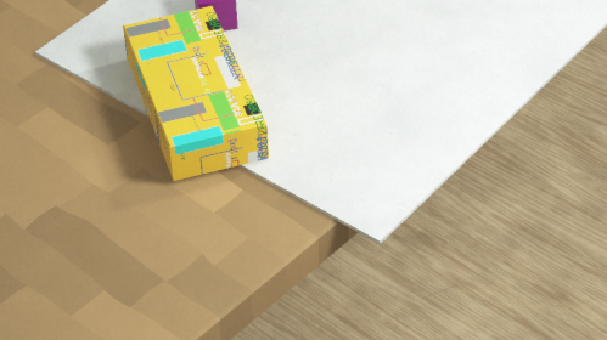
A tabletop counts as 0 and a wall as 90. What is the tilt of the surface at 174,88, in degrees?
0
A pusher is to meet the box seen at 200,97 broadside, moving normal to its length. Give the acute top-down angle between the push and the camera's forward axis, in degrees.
72
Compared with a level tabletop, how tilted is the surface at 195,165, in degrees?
90
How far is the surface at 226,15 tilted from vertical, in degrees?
0
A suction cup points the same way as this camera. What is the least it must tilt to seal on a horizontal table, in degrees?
46
